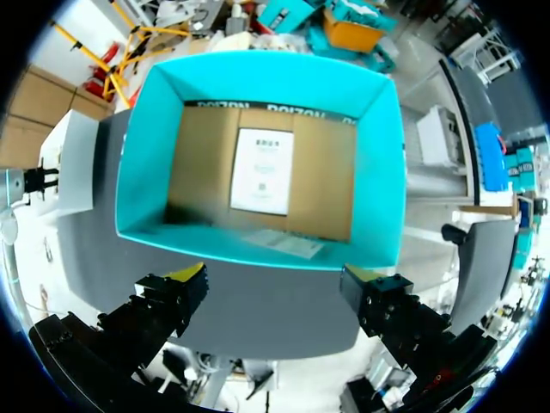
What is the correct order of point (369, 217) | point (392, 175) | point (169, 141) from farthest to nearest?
point (169, 141), point (369, 217), point (392, 175)

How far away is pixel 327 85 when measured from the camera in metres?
0.248

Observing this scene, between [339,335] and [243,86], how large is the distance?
595mm

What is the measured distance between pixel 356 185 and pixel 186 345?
1.961ft

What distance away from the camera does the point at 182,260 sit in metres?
0.347

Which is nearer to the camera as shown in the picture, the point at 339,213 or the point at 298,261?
the point at 298,261

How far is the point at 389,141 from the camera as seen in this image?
0.226m

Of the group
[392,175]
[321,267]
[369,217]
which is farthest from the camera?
[369,217]

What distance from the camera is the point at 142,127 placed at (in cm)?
21.7

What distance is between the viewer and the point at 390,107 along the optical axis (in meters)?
0.214

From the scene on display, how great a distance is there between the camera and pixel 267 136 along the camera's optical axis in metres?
0.342

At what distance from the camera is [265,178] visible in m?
0.343

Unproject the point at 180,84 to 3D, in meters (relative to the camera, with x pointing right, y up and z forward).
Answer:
(-0.181, 0.226, 0.257)

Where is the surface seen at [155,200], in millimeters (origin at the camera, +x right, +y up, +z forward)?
(-228, 5, 290)

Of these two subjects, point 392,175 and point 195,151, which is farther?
point 195,151

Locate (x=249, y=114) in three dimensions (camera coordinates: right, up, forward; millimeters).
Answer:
(-54, 183, 340)

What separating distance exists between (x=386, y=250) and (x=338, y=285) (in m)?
0.174

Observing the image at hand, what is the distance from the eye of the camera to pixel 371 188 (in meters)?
0.279

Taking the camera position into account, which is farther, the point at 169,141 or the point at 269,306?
the point at 269,306

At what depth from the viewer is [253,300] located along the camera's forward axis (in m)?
0.350

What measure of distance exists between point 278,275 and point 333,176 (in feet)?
0.743

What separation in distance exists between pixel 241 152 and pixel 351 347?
57.1 cm

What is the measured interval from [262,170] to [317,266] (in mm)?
212
